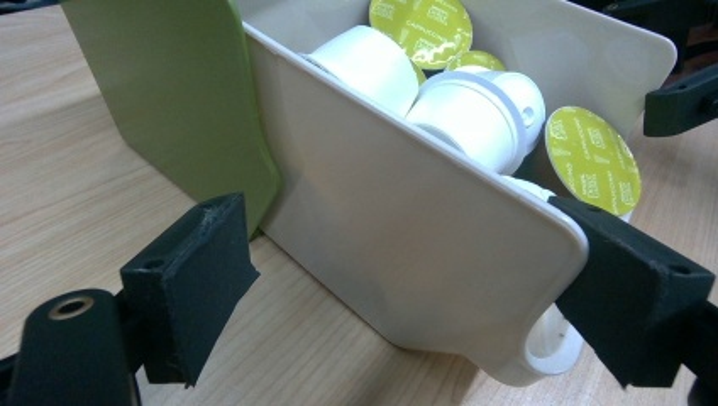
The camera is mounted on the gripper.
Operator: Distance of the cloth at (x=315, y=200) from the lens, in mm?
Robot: not visible
Operator: Give me the range from the camera to the spot at (x=236, y=24). In mm, please.
Robot: roughly 102 millimetres
Operator: The white side wall at (x=398, y=220) is how far from the camera, in mm?
Robot: roughly 95 millimetres
